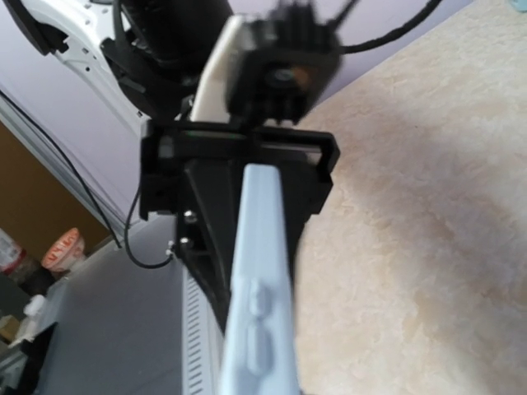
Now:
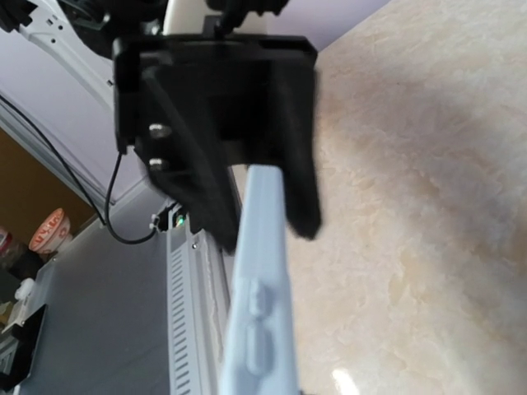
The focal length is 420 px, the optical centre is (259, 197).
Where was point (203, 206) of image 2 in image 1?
moved
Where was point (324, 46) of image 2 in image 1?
[345, 84]
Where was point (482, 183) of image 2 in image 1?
[496, 228]
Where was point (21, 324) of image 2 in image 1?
[31, 340]
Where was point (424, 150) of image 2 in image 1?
[440, 193]
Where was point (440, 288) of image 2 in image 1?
[453, 328]
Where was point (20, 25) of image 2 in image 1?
[57, 51]
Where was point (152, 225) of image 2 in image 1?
[169, 252]
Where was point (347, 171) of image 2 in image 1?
[365, 210]
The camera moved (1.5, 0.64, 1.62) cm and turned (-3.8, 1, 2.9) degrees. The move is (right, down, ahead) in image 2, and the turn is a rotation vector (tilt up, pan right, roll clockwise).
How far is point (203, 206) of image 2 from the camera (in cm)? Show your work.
Match in image 1: it moved, so can't triangulate
Depth by eye ~ 17.1 cm
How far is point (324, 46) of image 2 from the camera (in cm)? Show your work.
Match in image 1: (345, 84)
Lens distortion: too large to triangulate
Depth by eye ~ 76.0 cm
